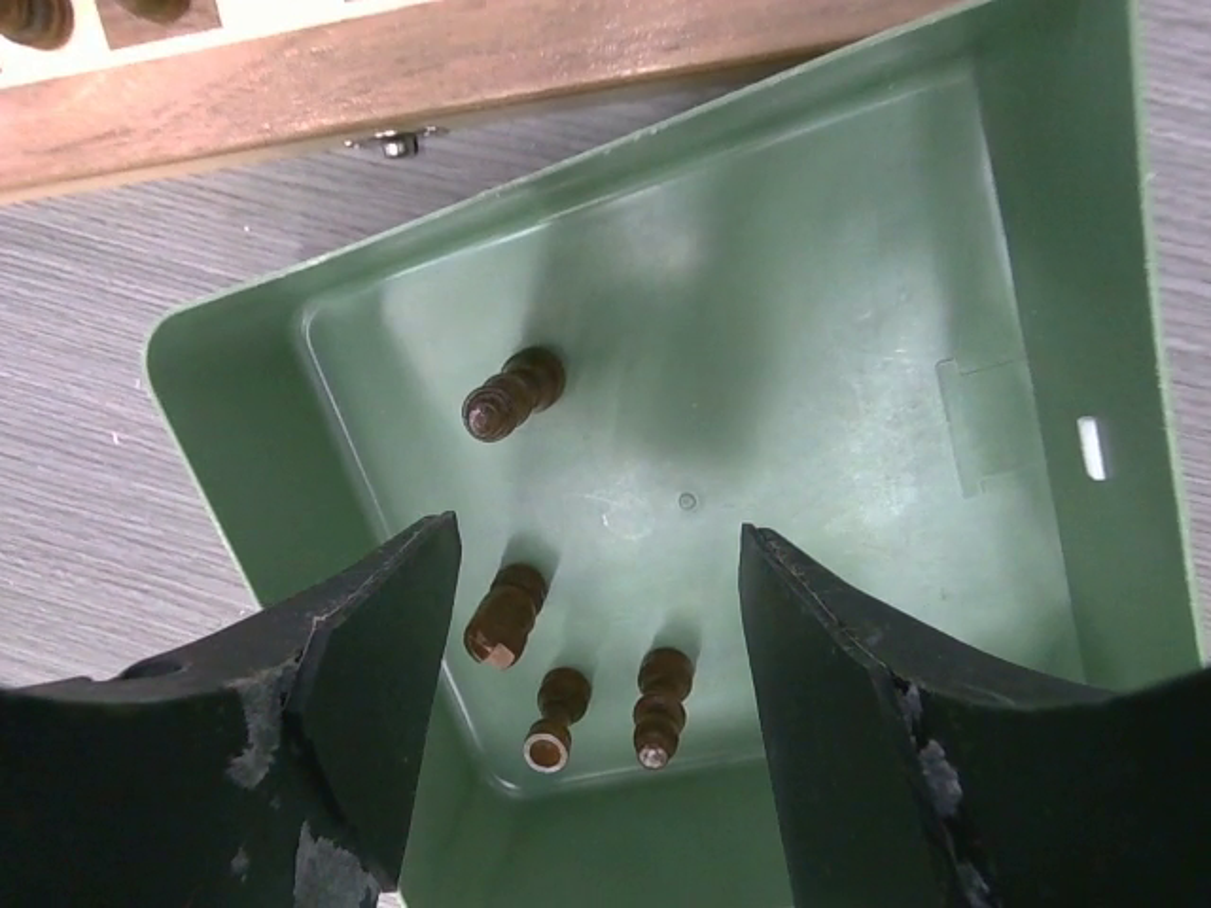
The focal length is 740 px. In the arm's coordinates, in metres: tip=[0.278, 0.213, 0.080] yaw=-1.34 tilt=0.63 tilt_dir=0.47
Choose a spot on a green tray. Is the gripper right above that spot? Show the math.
Green tray: pixel (842, 301)
Where the gripper would land: (637, 457)
Gap right in the picture ≈ 0.053 m
Gap up in the picture ≈ 0.045 m
Picture right, in the arm's axes = (cos(yaw), sin(yaw)) = (cos(-1.34), sin(-1.34)) = (0.229, -0.973)
Picture up, in the arm's axes = (-sin(yaw), cos(yaw)) = (0.973, 0.229)
Move = gap right × picture right + gap up × picture up = 0.053 × (0.229, -0.973) + 0.045 × (0.973, 0.229) = (0.056, -0.041) m
New position = tip + move = (0.278, 0.213) + (0.056, -0.041) = (0.334, 0.172) m
Length of the move = √(0.056² + (-0.041)²) = 0.069 m
Lined up (within 0.02 m)? 0.069 ≥ 0.02, so no
